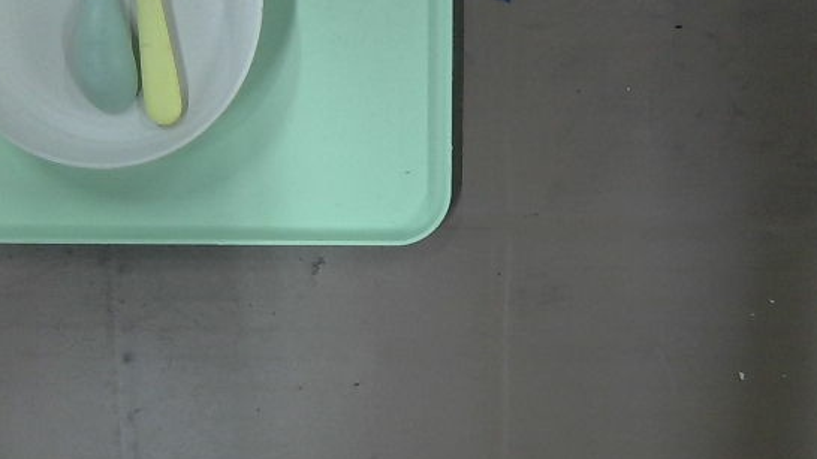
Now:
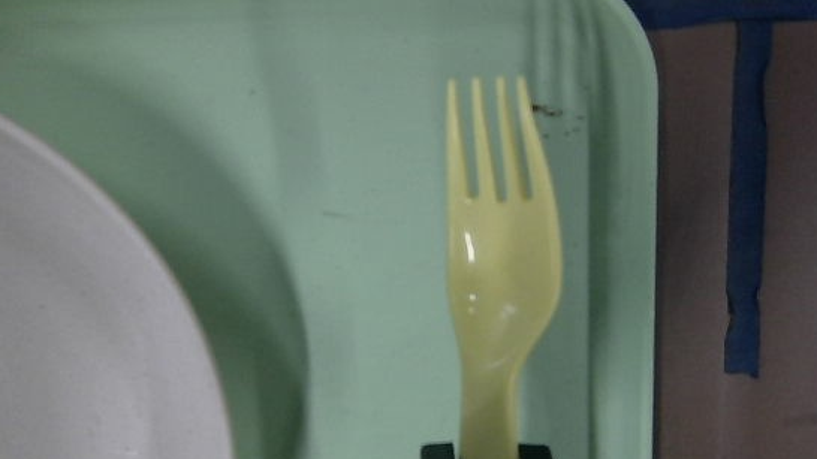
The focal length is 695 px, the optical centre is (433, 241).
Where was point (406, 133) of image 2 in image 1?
out of view
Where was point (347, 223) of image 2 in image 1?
out of view
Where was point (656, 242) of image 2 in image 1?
out of view
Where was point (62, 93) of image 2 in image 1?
out of view
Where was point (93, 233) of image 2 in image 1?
out of view
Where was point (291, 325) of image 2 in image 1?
out of view
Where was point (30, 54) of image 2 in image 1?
out of view
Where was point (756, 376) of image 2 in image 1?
out of view
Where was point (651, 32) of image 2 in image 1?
out of view
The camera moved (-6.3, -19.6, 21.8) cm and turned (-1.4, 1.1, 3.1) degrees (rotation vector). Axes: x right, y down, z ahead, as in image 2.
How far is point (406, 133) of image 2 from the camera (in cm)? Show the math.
In image 1: out of view, so can't triangulate
Estimated depth ≈ 18.4 cm
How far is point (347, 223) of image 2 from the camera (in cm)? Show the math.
In image 1: out of view, so can't triangulate
Estimated depth ≈ 18.6 cm
